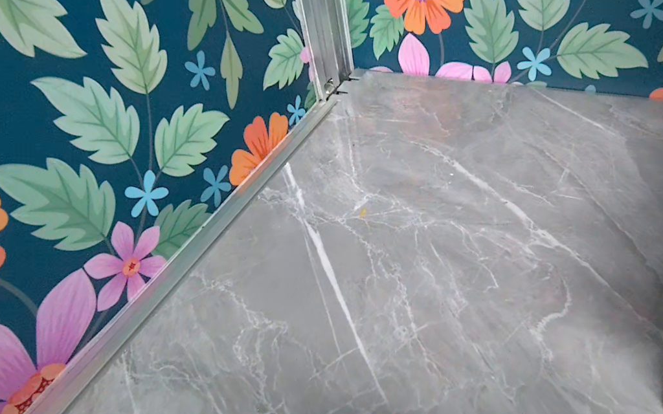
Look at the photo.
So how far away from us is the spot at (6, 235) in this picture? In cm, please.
28.1
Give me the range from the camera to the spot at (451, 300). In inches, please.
9.2
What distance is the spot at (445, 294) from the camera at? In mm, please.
237
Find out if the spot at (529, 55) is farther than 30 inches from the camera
no
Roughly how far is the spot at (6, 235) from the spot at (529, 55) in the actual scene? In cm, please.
42.5
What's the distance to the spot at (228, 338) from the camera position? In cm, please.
24.6
